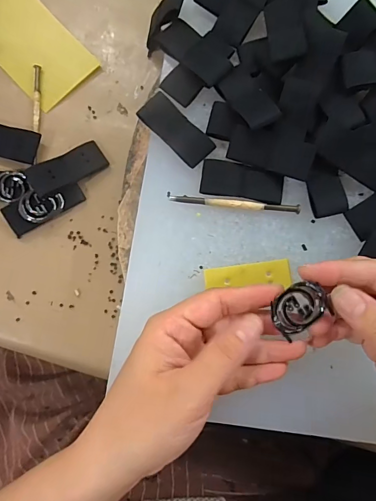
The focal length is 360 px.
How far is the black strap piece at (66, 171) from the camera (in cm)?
29.2
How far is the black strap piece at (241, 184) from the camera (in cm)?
26.7
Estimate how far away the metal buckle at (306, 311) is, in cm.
21.3
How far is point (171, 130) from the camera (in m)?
0.268
